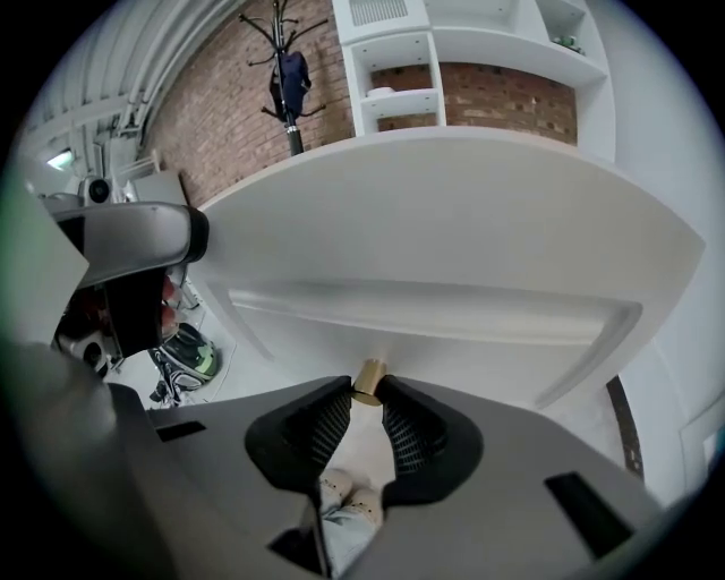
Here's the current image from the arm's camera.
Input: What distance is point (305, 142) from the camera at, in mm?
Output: 774
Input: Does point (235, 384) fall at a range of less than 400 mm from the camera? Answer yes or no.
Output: no
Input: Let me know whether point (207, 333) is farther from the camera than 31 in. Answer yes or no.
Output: yes
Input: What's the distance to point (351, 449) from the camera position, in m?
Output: 0.494
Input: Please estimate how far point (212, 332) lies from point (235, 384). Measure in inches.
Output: 23.6
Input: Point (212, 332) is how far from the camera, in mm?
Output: 1034
